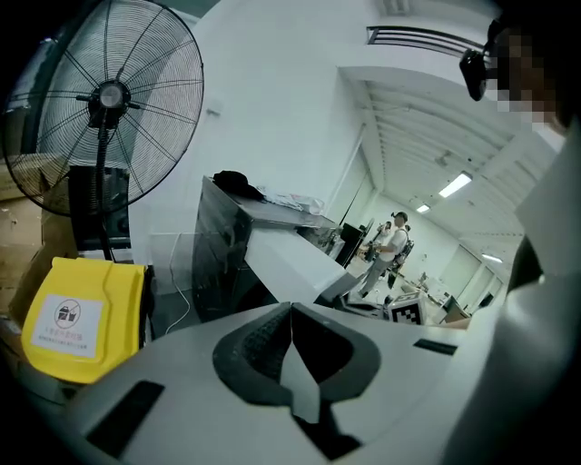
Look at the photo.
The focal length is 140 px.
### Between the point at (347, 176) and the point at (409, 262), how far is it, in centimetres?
367.4

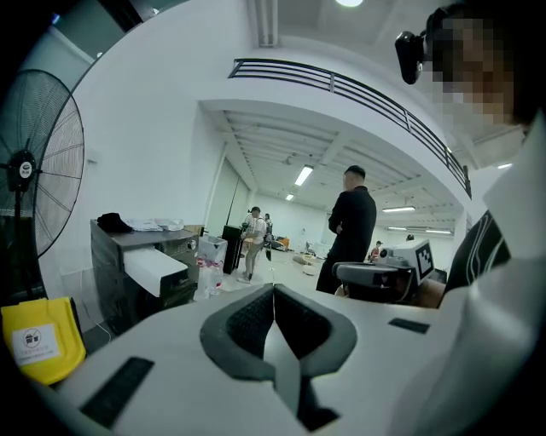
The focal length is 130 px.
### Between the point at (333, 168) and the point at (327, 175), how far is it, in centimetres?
49.1

